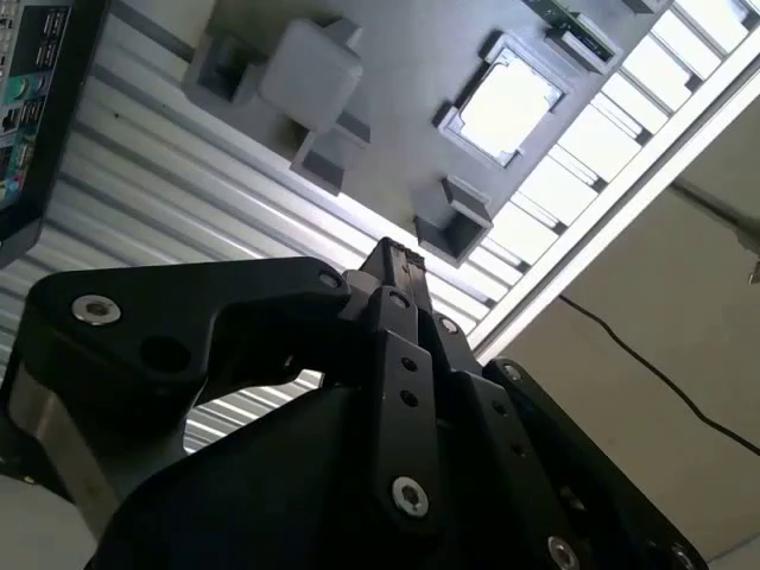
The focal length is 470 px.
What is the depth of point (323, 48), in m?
0.152
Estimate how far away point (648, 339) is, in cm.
145.0
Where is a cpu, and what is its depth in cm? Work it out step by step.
Location: (507, 107)
Endpoints: (479, 88), (533, 128)
Span in the image = sqrt((533 - 479)^2 + (128 - 88)^2) = 67 px
True span: about 4.2 cm
Distance = focal length * true span / span in the image = 470 * 4.2 / 67 = 29.5 cm
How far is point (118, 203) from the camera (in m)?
0.332
